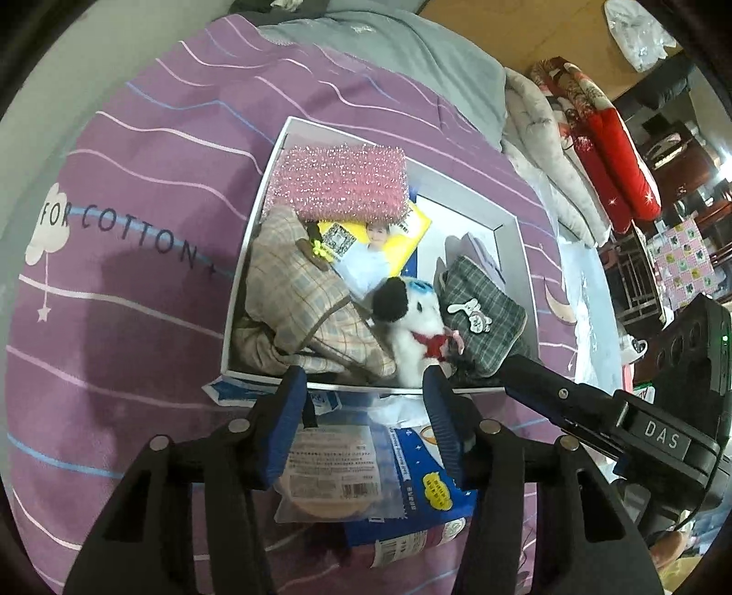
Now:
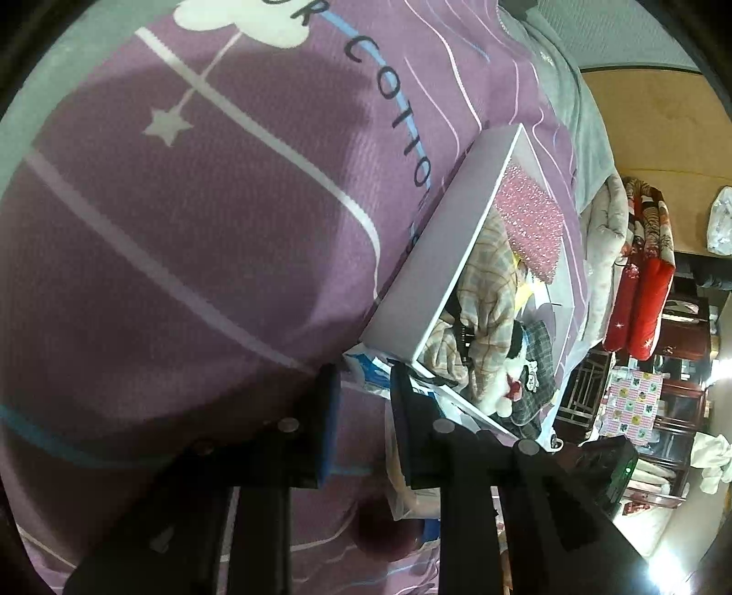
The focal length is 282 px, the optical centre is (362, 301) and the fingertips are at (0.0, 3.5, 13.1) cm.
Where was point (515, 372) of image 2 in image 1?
[431, 326]
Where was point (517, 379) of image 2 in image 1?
[438, 331]
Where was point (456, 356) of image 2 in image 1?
[271, 351]
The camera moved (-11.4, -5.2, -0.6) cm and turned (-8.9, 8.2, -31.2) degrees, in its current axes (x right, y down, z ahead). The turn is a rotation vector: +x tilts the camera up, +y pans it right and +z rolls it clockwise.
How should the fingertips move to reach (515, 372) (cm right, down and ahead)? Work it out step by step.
In image 1: (431, 326)
Lens distortion: too large to triangulate
Estimated depth: about 19.4 cm
Right of the camera: about 12.1 cm
Down from the camera: about 5.6 cm
Offset = (right, down, depth) - fingertips = (12.1, 5.6, 19.4) - (0.0, 3.5, 13.1) = (12.1, 2.1, 6.3) cm
Between the fingers? no
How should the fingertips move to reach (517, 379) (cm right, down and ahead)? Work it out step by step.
In image 1: (438, 331)
Lens distortion: too large to triangulate
Estimated depth: about 19.8 cm
Right of the camera: about 12.6 cm
Down from the camera: about 6.3 cm
Offset = (right, down, depth) - fingertips = (12.6, 6.3, 19.8) - (0.0, 3.5, 13.1) = (12.6, 2.8, 6.7) cm
Between the fingers? no
